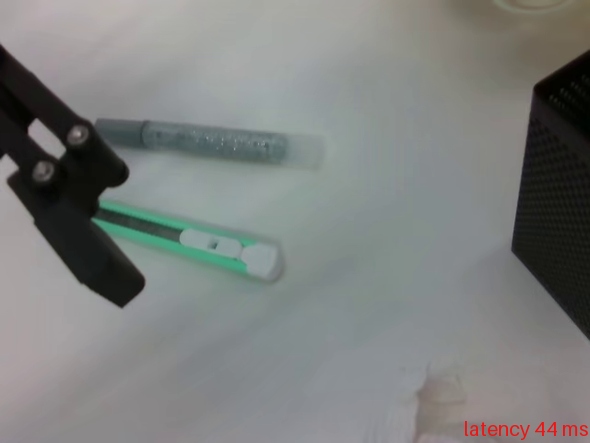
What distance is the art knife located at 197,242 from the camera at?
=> Roughly 256 mm
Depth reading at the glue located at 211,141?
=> Roughly 289 mm
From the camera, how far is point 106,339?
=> Roughly 264 mm
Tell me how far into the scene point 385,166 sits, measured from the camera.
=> Roughly 260 mm
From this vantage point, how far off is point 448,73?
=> Roughly 272 mm
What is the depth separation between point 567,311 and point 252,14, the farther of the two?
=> Roughly 118 mm
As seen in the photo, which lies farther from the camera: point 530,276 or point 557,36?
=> Point 557,36
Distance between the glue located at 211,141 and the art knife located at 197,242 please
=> Roughly 61 mm
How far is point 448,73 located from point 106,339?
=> Roughly 206 mm
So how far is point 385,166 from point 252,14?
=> Roughly 135 mm
